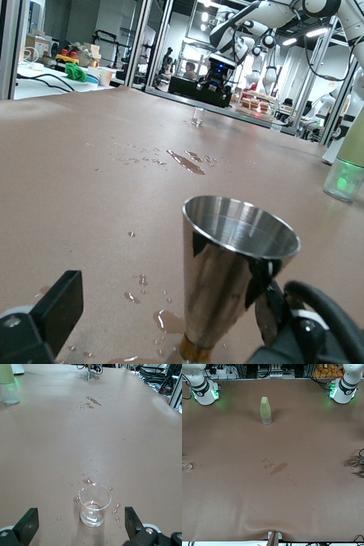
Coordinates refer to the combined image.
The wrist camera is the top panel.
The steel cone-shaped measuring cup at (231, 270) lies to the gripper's right.
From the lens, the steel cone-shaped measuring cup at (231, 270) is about 12.2 cm away.
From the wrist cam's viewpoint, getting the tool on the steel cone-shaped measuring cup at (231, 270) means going up.
